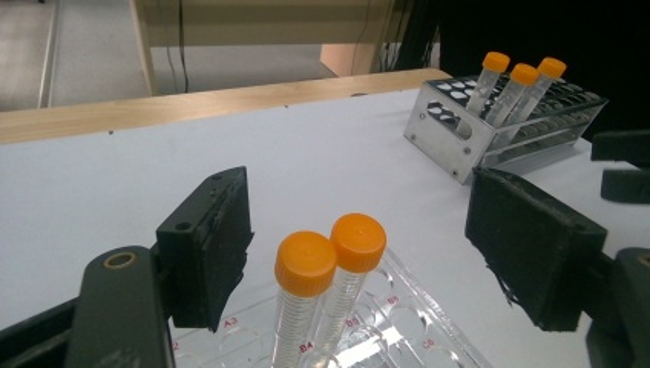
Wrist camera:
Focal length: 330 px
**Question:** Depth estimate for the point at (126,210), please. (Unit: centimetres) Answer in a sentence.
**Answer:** Relative to the camera, the point at (126,210) sits at a depth of 26.7 cm.

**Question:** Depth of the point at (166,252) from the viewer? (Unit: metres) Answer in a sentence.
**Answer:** The estimated depth of the point at (166,252) from the camera is 0.069 m.

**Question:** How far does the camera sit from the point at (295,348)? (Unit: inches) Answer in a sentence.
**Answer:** The point at (295,348) has a depth from the camera of 5.4 in.

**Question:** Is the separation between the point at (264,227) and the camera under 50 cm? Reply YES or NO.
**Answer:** YES

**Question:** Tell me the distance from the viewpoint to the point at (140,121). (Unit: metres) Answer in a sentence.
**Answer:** From the viewpoint of this photo, the point at (140,121) is 0.393 m away.

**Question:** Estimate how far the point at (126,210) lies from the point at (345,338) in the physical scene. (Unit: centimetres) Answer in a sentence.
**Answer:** A string stretched from the point at (345,338) to the point at (126,210) would measure 21.2 cm.

